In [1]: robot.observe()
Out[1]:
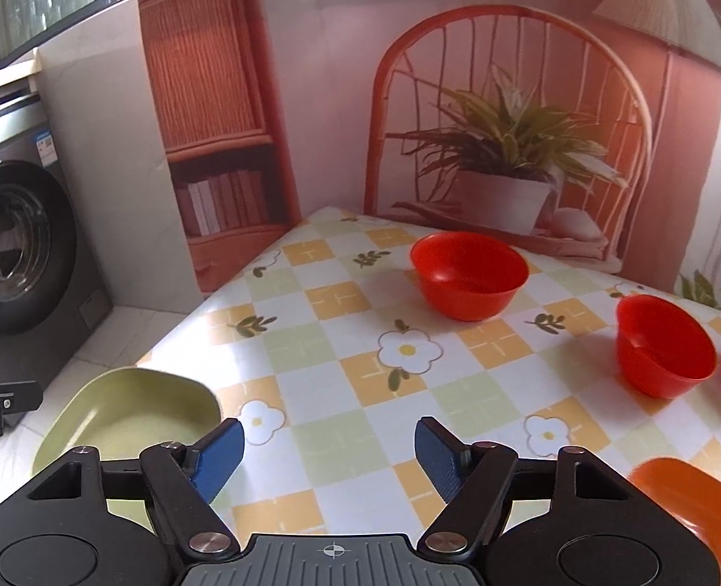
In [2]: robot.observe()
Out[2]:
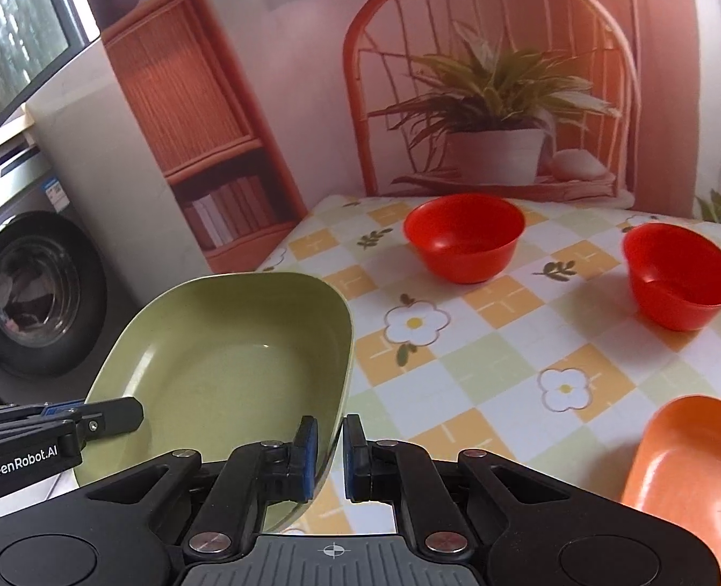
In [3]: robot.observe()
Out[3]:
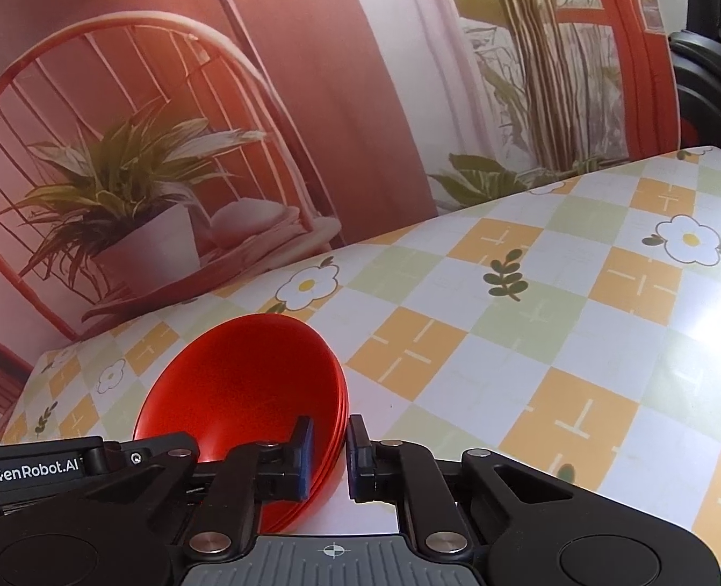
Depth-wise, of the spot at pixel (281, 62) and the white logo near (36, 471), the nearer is the white logo near (36, 471).
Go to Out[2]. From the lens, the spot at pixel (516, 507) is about 2.4 in away.
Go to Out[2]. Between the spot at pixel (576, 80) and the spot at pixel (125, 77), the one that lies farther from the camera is the spot at pixel (125, 77).
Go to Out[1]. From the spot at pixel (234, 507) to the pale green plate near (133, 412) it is 5.0 in.
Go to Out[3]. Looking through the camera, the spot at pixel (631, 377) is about 7.0 in away.
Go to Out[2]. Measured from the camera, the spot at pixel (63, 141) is 36.1 in away.
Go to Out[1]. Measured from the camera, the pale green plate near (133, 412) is 11.2 in away.
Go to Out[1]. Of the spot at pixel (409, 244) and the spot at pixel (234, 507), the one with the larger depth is the spot at pixel (409, 244).
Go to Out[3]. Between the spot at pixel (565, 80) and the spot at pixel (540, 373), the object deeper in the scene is the spot at pixel (565, 80).
